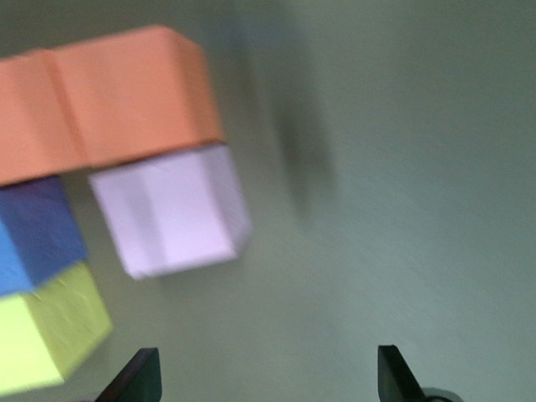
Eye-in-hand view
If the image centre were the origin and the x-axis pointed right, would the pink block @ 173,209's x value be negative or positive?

negative

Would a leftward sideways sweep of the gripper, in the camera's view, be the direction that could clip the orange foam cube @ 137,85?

yes

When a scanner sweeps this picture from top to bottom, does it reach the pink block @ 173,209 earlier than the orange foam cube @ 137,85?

no

